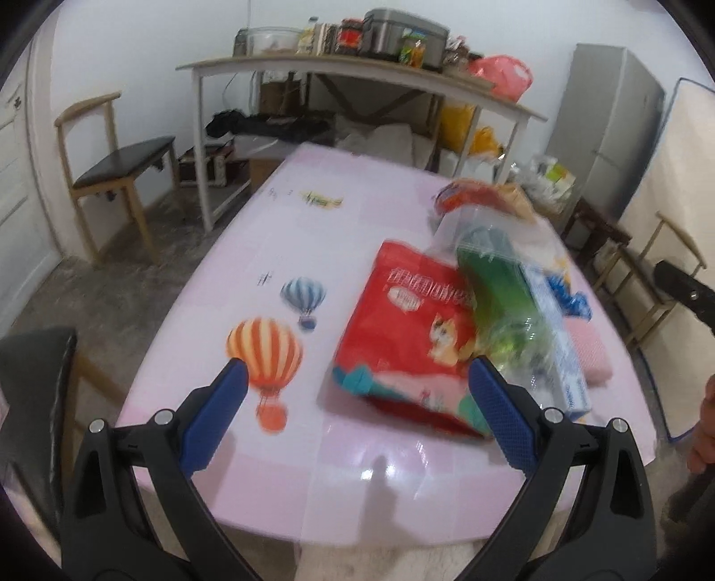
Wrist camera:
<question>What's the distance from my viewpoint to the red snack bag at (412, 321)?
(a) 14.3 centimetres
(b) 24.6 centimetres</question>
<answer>b</answer>
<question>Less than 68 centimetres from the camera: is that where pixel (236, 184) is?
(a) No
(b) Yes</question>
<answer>a</answer>
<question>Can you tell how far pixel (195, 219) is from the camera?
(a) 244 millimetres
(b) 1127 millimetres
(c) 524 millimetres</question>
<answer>b</answer>
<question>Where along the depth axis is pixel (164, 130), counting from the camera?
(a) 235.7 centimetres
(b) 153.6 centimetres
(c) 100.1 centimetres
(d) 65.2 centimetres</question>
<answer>c</answer>
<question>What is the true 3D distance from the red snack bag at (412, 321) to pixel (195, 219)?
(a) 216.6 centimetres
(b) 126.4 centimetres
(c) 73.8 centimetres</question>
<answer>b</answer>
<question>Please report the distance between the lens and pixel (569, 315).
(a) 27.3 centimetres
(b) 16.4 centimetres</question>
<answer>a</answer>
